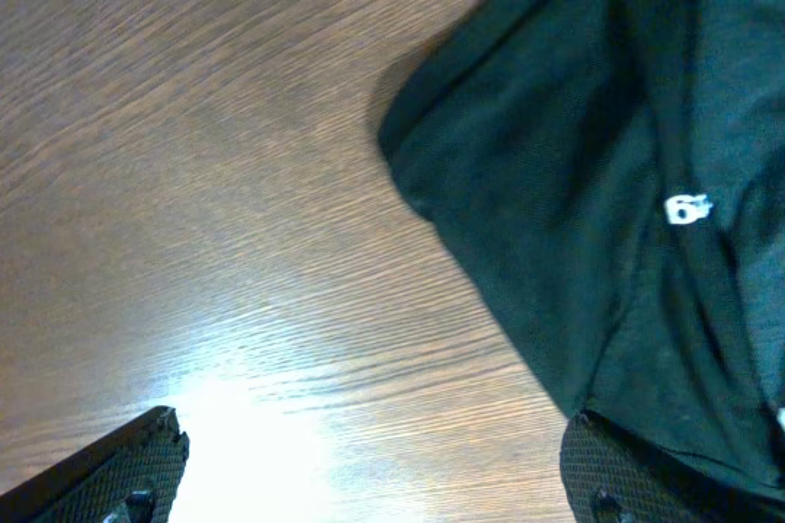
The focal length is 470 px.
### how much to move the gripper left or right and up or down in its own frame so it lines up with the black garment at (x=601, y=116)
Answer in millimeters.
Move 79mm to the right and 49mm up.

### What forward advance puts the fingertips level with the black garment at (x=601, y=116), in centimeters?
9.8cm more.

